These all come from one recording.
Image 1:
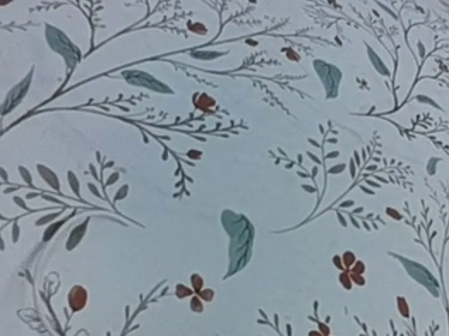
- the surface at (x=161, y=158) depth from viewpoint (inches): 7.1
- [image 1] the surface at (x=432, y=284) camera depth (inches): 7.9
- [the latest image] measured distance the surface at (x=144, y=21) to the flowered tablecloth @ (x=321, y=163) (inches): 4.3
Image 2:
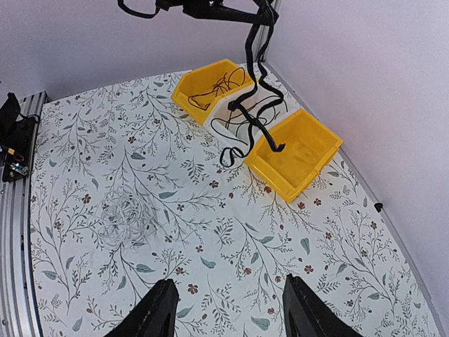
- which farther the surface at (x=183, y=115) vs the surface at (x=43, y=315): surface at (x=183, y=115)
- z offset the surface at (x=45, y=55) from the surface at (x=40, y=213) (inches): 4.9
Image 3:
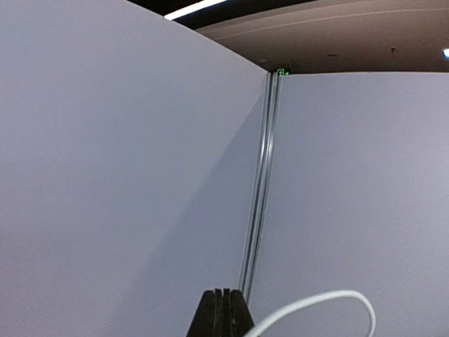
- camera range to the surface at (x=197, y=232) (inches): 27.5
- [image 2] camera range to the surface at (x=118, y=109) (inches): 21.4
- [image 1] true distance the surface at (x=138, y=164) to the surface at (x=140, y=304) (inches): 2.1
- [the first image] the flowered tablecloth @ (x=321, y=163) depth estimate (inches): 8.6
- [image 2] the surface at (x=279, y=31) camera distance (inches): 26.3
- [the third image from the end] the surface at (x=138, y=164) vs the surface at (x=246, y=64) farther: surface at (x=246, y=64)
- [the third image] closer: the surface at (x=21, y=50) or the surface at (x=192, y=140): surface at (x=21, y=50)
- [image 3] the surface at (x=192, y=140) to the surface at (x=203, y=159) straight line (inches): 2.3
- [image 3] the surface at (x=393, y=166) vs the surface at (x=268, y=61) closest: surface at (x=393, y=166)
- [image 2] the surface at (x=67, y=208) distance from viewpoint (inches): 15.0
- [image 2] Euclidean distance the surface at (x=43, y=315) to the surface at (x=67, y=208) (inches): 8.1
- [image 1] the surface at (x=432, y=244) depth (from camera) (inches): 8.5
